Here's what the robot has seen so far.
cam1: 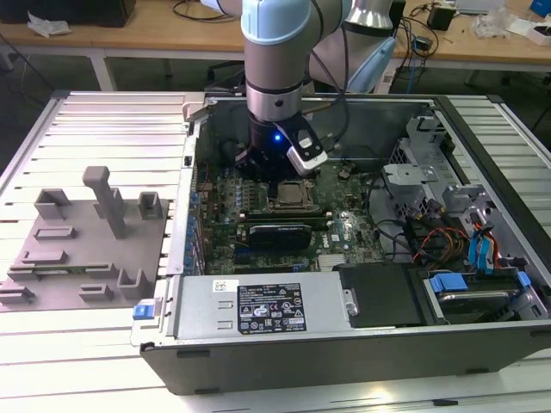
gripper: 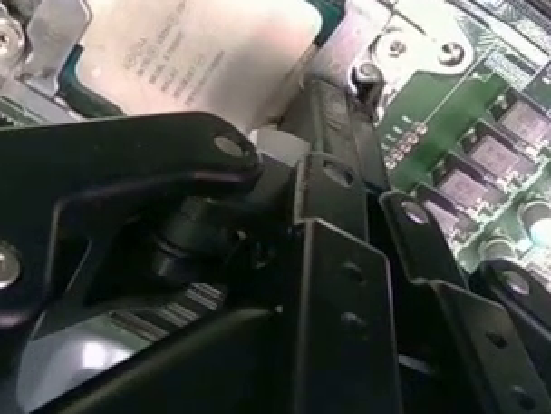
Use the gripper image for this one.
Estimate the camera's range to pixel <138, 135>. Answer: Relative to the camera, pixel <138, 135> sits at a depth of 10.3cm.
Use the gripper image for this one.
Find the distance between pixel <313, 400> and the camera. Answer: The z-distance from the camera to pixel <313, 400> is 7.0cm.
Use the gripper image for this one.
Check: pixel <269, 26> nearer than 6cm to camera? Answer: No.
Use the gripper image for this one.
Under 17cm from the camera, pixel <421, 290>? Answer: Yes.
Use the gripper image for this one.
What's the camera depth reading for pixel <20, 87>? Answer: As far as I can tell, pixel <20, 87> is 16.1cm from the camera.
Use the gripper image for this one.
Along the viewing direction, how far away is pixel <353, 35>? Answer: Pixel <353, 35> lies at roughly 15.0cm from the camera.
